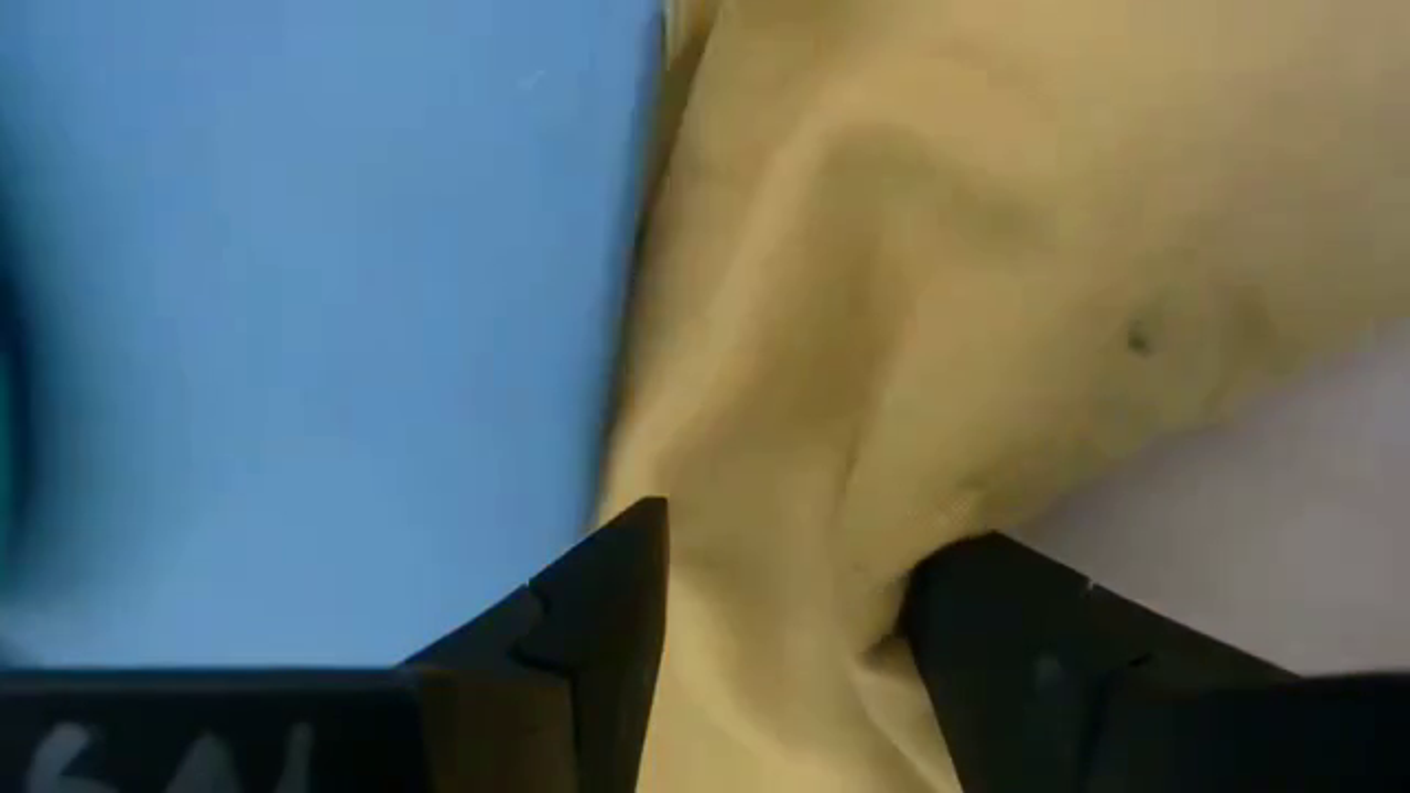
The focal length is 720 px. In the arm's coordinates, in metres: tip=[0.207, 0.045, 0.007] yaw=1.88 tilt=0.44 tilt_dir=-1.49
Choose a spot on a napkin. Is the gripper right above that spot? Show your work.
Napkin: pixel (772, 507)
Spot straight below the gripper: (812, 479)
Gap right in the picture ~ -0.007 m
Gap up in the picture ~ -0.005 m
Picture right, in the arm's axes = (cos(yaw), sin(yaw)) = (cos(1.88), sin(1.88)) = (-0.304, 0.953)
Picture up, in the arm's axes = (-sin(yaw), cos(yaw)) = (-0.953, -0.304)
Move = gap right * picture right + gap up * picture up = -0.007 * (-0.304, 0.953) + (-0.005) * (-0.953, -0.304) = (0.007, -0.005) m
Target = tip + move = (0.207, 0.045) + (0.007, -0.005) = (0.214, 0.040) m
Length of the move = sqrt(0.007**2 + (-0.005)**2) = 0.009 m
Lined up (within 0.02 m)? 0.009 < 0.02, so yes
